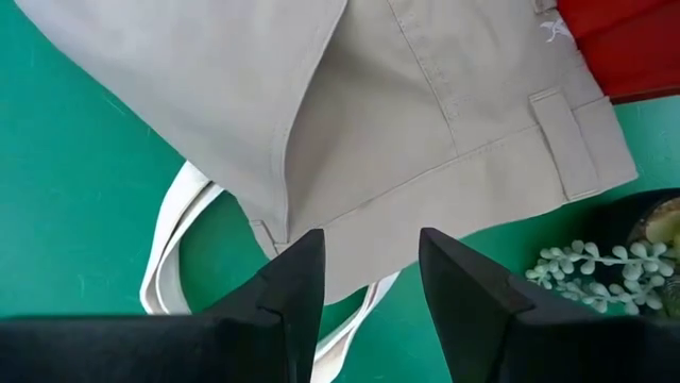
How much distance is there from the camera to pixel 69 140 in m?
0.228

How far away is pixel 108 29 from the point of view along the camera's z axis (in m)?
0.169

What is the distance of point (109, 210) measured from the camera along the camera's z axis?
0.769 feet

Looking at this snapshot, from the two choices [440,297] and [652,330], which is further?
[440,297]

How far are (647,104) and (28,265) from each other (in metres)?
0.488

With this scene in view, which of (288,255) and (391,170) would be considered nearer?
(288,255)

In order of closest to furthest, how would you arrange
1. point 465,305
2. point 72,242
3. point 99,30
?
point 465,305 < point 99,30 < point 72,242

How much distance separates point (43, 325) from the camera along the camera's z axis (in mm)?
35

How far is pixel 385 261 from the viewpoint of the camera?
189 millimetres

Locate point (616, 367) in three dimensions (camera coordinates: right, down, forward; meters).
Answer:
(0.033, 0.021, 0.041)

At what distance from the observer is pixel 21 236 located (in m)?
0.229

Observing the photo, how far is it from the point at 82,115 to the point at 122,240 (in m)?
0.088

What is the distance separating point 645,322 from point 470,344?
0.043m

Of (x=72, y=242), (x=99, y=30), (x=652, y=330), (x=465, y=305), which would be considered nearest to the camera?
(x=652, y=330)

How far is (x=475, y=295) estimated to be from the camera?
7.3cm

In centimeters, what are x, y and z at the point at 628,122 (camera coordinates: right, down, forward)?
(24.1, -5.8, 28.6)

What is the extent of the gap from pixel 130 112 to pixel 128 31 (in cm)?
7.8

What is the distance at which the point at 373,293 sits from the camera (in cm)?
24.5

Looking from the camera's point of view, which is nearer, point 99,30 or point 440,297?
point 440,297

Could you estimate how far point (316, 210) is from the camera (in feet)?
0.617

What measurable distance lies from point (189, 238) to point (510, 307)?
0.747 ft

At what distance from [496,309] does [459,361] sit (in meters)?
0.024

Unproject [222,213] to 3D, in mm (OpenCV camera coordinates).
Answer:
(-84, 15, 245)
